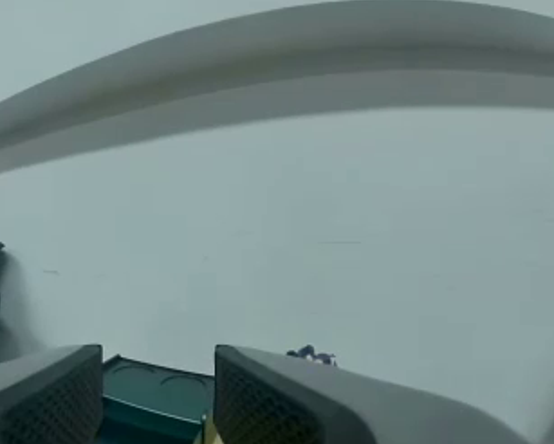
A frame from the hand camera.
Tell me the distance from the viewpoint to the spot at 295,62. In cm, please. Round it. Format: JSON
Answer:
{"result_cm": 64}
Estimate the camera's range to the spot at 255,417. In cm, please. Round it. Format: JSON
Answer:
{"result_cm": 9}
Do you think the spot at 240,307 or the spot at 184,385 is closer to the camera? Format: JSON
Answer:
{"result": "spot at 184,385"}
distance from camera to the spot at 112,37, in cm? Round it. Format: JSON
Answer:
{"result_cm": 47}
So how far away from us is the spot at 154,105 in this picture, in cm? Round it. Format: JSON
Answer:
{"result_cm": 62}
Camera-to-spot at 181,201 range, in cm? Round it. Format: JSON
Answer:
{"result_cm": 60}
